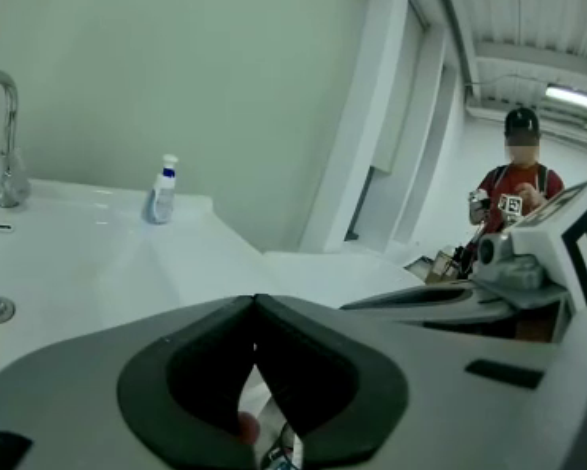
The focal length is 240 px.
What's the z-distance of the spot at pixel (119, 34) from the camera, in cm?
The depth is 38.9 cm.

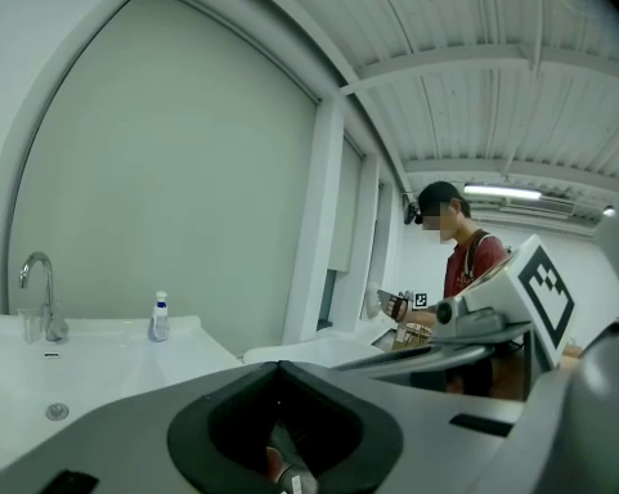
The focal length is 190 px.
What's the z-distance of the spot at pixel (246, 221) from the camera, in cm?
The depth is 105.2 cm.

